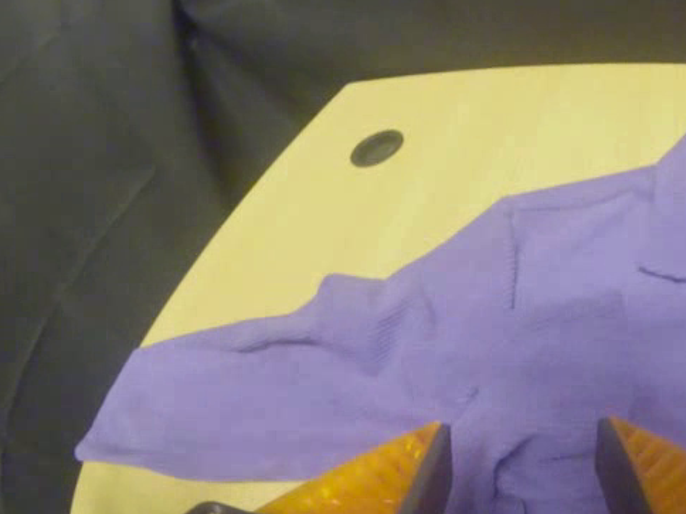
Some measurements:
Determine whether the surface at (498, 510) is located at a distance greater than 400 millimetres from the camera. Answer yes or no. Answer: No
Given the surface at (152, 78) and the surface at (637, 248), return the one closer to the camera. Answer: The surface at (637, 248)
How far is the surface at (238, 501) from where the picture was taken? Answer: Around 251 millimetres
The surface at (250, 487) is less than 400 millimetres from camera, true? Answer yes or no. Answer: Yes
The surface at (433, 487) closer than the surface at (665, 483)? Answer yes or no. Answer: No
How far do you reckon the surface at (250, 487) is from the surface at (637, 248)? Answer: Around 284 millimetres
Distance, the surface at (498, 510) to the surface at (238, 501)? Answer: Around 171 millimetres
